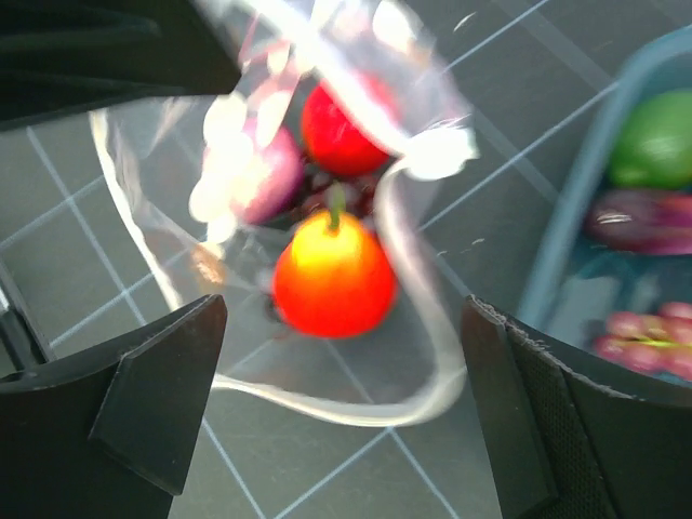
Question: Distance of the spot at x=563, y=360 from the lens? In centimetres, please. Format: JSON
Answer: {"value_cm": 9.0}

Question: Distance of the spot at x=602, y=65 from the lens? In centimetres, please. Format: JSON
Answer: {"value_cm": 37.0}

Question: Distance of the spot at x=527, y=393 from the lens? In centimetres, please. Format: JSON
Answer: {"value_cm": 9.5}

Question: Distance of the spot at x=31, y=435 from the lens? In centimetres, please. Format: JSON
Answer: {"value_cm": 6.0}

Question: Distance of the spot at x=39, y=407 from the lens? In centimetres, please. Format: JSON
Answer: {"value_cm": 6.1}

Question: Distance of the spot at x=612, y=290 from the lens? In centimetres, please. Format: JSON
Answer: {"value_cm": 31.8}

